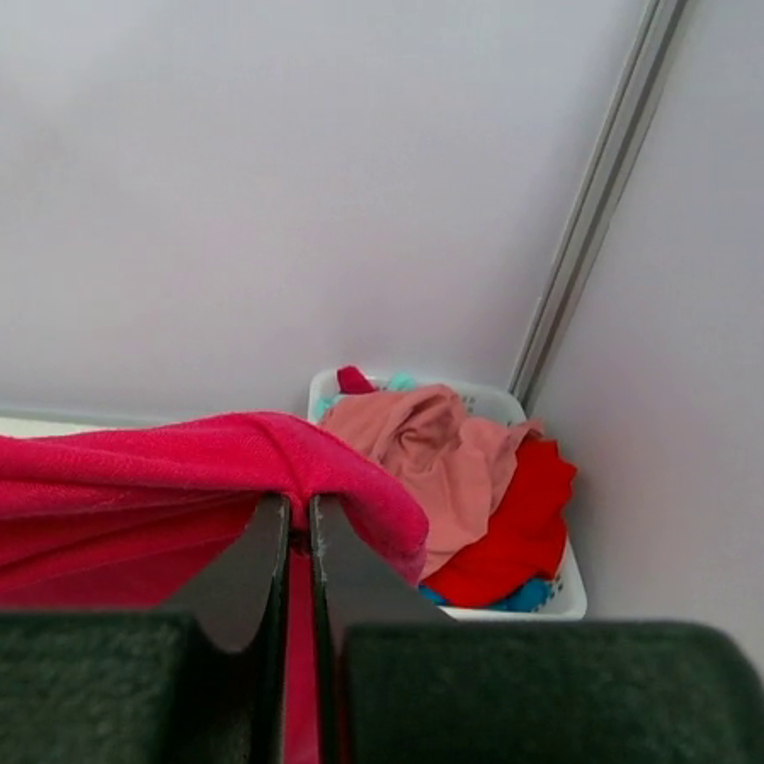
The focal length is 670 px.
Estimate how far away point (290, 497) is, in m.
0.130
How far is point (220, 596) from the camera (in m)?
0.082
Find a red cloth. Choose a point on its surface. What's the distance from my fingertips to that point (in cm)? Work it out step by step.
Where the fingertips would meet: at (299, 488), depth ≈ 14.9 cm
Red cloth: at (523, 543), depth ≈ 63.8 cm
Ahead = object depth − fingertip depth = 63.8 − 14.9 = 48.9 cm
Right of the fingertips ≈ 20.5 cm
Down from the fingertips ≈ 11.2 cm
Total distance = √(ahead² + right² + down²) = √(48.9² + 20.5² + 11.2²) = 54.2 cm
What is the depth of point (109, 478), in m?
0.134
